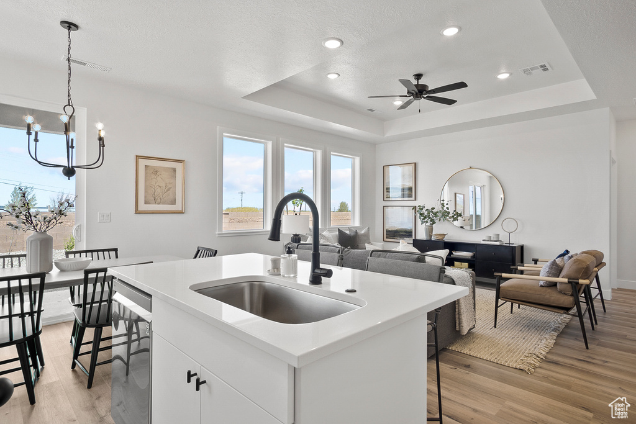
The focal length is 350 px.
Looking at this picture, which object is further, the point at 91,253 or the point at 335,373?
the point at 91,253

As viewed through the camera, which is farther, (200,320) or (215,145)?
(215,145)

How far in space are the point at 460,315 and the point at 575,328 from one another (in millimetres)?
1442

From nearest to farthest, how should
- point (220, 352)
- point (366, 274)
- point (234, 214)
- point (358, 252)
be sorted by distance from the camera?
1. point (220, 352)
2. point (366, 274)
3. point (358, 252)
4. point (234, 214)

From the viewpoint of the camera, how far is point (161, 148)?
167 inches

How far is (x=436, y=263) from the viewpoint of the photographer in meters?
2.79

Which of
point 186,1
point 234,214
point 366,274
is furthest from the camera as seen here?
point 234,214

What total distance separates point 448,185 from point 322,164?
2.32 metres

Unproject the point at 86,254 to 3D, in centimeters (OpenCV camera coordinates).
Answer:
(-237, 43, 353)

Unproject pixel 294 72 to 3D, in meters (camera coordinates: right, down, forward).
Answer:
(-0.24, -1.43, 3.53)

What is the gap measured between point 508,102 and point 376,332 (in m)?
5.20

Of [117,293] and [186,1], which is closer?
[117,293]

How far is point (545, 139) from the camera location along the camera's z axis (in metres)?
5.23

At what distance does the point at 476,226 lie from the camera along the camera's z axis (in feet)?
19.5

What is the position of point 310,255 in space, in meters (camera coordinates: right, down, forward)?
(-0.08, 0.44, 3.48)

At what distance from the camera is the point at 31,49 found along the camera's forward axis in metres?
3.07

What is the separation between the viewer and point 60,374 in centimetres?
250

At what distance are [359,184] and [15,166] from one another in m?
5.25

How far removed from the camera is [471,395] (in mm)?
2246

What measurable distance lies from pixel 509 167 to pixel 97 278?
5769mm

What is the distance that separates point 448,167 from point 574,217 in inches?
81.4

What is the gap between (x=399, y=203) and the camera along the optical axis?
6.97m

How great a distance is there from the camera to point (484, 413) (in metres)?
2.05
